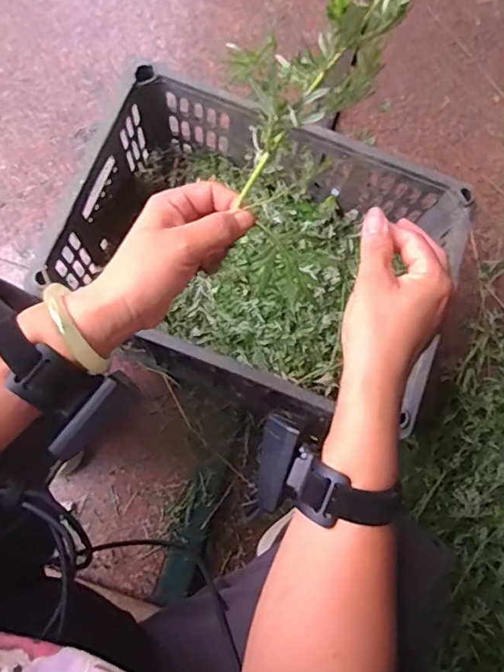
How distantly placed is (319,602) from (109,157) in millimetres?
526

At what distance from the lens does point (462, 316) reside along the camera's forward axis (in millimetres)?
852

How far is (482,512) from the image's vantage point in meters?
0.729

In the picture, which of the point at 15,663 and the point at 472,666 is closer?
the point at 15,663

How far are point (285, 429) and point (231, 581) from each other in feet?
0.515

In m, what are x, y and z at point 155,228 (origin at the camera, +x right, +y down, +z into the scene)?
(-0.060, -0.066, 0.321)

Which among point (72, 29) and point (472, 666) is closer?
point (472, 666)

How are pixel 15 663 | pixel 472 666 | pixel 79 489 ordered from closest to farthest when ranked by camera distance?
pixel 15 663 → pixel 472 666 → pixel 79 489

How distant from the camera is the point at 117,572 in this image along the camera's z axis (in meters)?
0.745

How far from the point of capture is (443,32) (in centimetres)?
94.4

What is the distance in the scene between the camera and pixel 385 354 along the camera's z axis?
1.057 ft

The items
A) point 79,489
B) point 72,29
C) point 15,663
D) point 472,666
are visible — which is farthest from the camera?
point 72,29

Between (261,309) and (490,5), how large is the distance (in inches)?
30.08

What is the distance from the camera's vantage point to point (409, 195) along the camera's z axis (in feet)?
2.191

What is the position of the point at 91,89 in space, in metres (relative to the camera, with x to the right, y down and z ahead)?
(-0.268, -0.412, 0.873)

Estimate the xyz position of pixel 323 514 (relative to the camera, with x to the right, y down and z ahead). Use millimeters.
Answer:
(44, 110, 325)

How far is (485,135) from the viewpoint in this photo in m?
0.913

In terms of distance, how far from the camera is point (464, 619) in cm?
68.0

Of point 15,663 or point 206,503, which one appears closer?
point 15,663

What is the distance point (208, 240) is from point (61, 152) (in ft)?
2.109

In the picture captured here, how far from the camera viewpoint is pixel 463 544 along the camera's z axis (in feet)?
2.367

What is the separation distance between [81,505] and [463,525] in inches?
21.39

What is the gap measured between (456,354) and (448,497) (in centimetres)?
22.2
